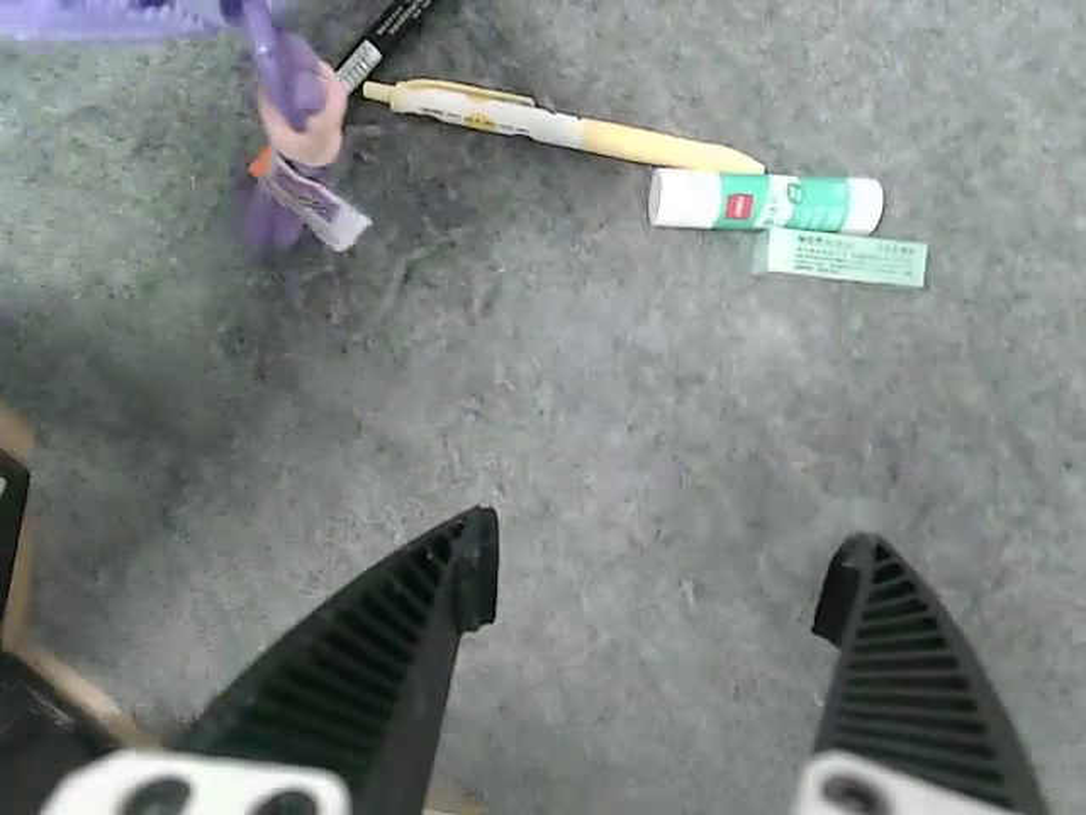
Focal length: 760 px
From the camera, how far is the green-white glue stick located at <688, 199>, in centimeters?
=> 26.5 centimeters
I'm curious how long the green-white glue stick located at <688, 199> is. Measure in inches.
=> 3.2 inches
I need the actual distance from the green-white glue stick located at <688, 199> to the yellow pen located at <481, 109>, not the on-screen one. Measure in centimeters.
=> 8.0 centimeters
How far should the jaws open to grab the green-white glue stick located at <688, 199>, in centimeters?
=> 1.8 centimeters
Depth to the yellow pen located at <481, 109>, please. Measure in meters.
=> 0.271 meters
